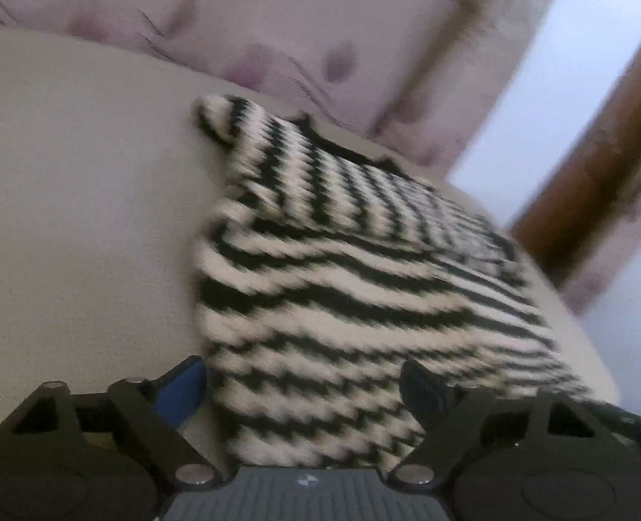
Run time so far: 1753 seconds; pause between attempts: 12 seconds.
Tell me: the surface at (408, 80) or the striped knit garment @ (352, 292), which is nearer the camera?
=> the striped knit garment @ (352, 292)
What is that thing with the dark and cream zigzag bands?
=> It looks like a knitted fabric item, possibly a sweater.
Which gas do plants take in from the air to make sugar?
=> Carbon dioxide
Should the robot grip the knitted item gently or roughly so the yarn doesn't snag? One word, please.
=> Gently
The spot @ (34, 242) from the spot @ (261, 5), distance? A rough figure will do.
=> 46 centimetres
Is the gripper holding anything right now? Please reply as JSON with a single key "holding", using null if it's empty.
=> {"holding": null}
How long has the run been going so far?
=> 1753 seconds
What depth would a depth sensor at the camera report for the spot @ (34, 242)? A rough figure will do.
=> 15 centimetres
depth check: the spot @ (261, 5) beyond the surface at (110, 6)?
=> yes
